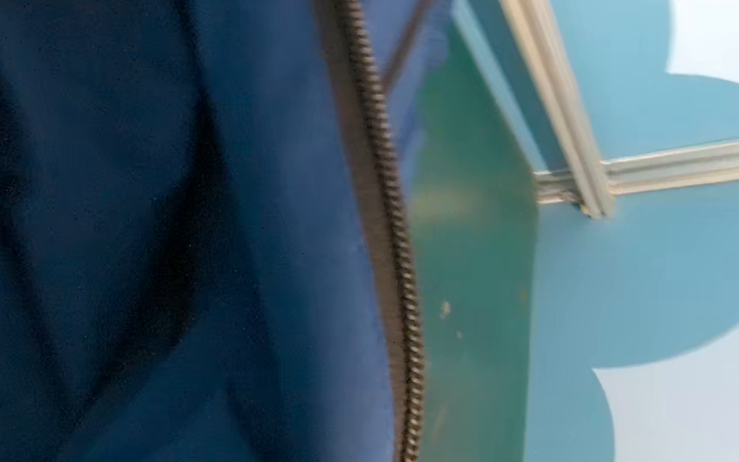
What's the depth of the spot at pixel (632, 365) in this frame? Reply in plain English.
Its depth is about 29.6 inches.
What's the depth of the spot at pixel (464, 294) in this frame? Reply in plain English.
Its depth is about 23.1 inches.
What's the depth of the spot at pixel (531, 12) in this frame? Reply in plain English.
Its depth is about 22.3 inches.
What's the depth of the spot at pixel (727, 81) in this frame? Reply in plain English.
Its depth is about 26.9 inches.
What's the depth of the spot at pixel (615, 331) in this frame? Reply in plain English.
Its depth is about 30.5 inches.
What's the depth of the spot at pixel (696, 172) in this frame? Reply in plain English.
Its depth is about 31.0 inches.
